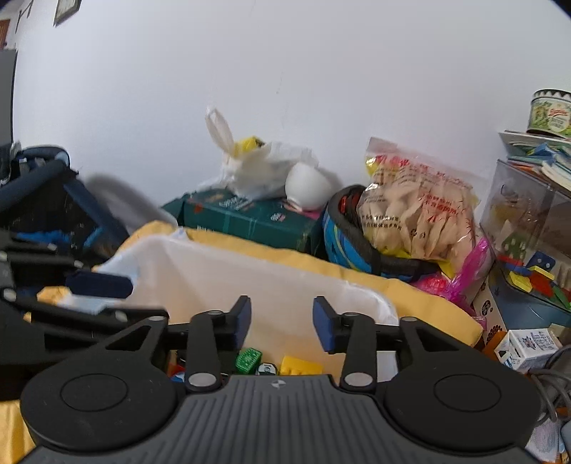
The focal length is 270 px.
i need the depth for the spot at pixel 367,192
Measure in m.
0.445

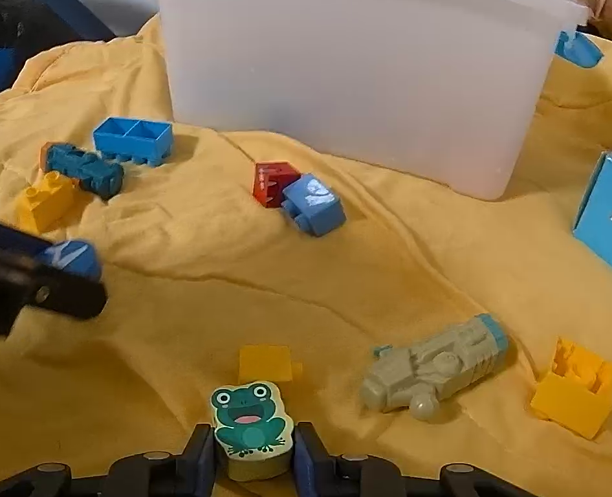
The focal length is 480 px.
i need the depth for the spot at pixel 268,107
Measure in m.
0.298

